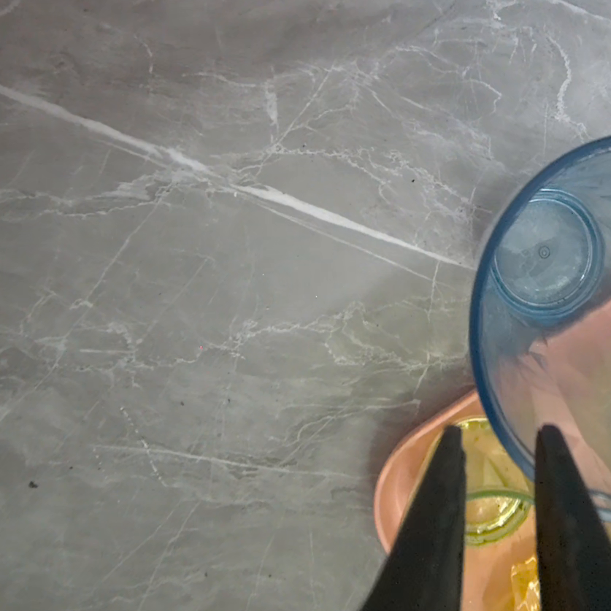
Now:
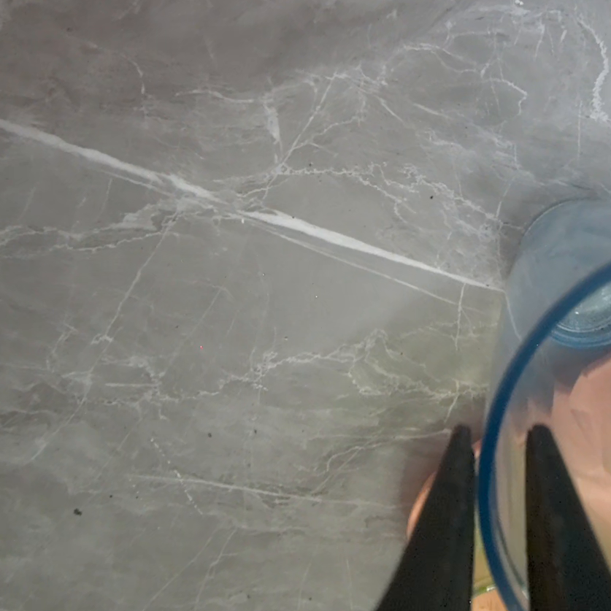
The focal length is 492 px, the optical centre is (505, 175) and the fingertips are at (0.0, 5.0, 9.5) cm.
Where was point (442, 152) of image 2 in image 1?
[424, 141]
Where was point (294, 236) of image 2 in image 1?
[283, 211]
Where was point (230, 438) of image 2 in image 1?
[202, 407]
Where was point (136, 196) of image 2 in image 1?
[133, 166]
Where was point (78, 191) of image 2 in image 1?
[75, 159]
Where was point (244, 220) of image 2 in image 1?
[236, 193]
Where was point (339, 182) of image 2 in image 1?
[329, 163]
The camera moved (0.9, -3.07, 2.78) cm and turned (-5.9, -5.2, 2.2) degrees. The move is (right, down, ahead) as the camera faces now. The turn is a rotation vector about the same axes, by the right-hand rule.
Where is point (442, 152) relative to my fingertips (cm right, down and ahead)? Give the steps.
Match in image 1: (424, 141)
Lens distortion: small
Without the rotation = (424, 141) rotated by (5.9, 5.2, -2.2) degrees = (466, 92)
Shift in y = 92 - 152 = -60 px
Pixels from centre = 92 - 175 = -83 px
Depth = (focal length · move down - pixels from centre · move ahead) / shift = (492 · (-3.07) - (-83) · 2.78) / (-60) = (-1510.44 - (-230.74)) / (-60) = -1279.7 / (-60) = 21.3 cm
Right of the camera = (x - centre x) · depth / focal length = (442 - 505) · 21.3 / 492 = -2.7 cm
Down from the camera = (y - centre y) · depth / focal length = (152 - 175) · 21.3 / 492 = -1.0 cm
Offset = (right, down, depth) - fingertips = (-2.7, -1.0, 21.3) - (0.0, 5.0, 9.5) = (-2.7, -6.0, 11.8) cm
Between the fingers? no
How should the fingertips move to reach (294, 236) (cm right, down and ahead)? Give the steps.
Match in image 1: (283, 211)
Lens distortion: small
Without the rotation = (283, 211) rotated by (5.9, 5.2, -2.2) degrees = (336, 167)
Shift in y = 167 - 236 = -69 px
Pixels from centre = 167 - 175 = -8 px
Depth = (focal length · move down - pixels from centre · move ahead) / shift = (492 · (-3.07) - (-8) · 2.78) / (-69) = (-1510.44 - (-22.24)) / (-69) = -1488.2 / (-69) = 21.6 cm
Right of the camera ≈ -9.2 cm
Down from the camera ≈ 2.5 cm
Offset = (right, down, depth) - fingertips = (-9.2, 2.5, 21.6) - (0.0, 5.0, 9.5) = (-9.2, -2.5, 12.1) cm
Between the fingers? no
